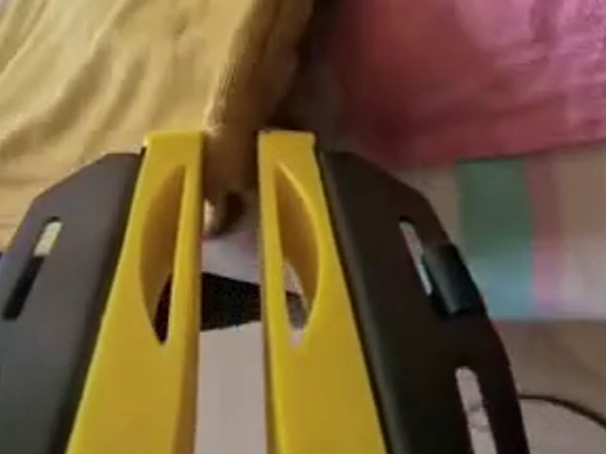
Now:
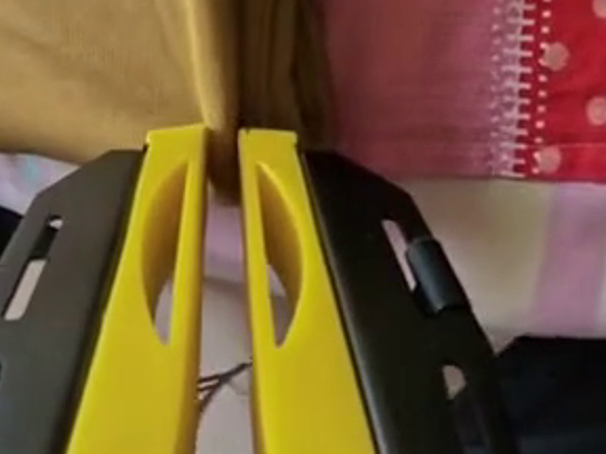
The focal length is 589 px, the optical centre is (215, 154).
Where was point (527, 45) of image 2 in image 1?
out of view
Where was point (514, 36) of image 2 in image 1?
out of view
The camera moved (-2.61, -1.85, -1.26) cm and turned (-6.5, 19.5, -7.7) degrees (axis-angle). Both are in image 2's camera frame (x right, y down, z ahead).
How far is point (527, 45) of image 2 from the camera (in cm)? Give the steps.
Same point in image 1: out of view, so can't triangulate
Estimated depth ≈ 17.3 cm
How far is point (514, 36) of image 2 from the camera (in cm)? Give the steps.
Same point in image 1: out of view, so can't triangulate
Estimated depth ≈ 17.5 cm
